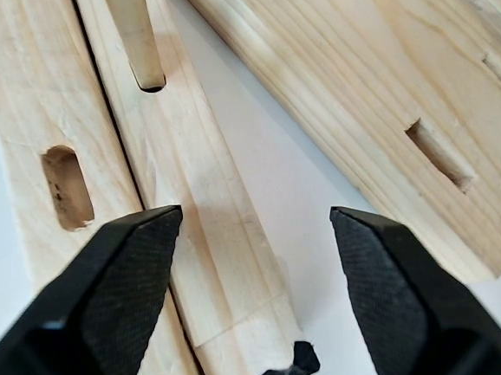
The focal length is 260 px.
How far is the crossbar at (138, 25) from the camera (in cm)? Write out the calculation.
Real size ≈ 1.1 cm
Edges: (118, 33), (150, 22)
Size in pixels = sqrt((150 - 118)^2 + (33 - 22)^2) = 34 px
Distance from the camera = focal length * real size / size in pixels = 260 * 1.1 / 34 = 8.4 cm
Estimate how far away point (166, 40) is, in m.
0.122
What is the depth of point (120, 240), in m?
0.064
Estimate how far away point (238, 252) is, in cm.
10.2
